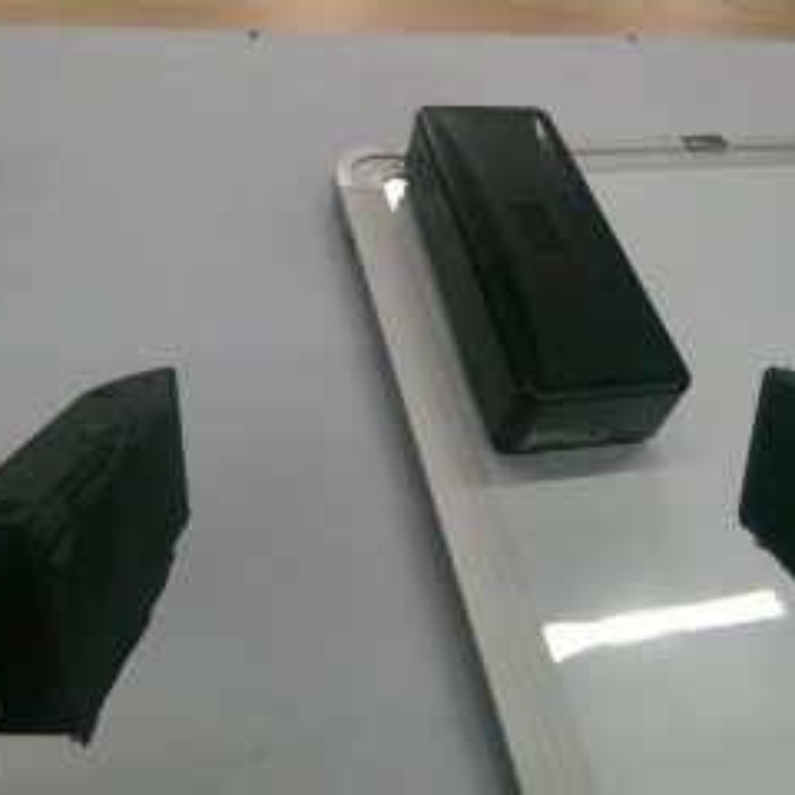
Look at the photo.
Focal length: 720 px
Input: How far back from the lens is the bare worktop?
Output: around 23 cm
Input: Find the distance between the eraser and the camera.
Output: around 20 cm
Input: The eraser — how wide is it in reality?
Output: around 5 cm
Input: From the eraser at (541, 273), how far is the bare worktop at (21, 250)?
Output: around 17 cm
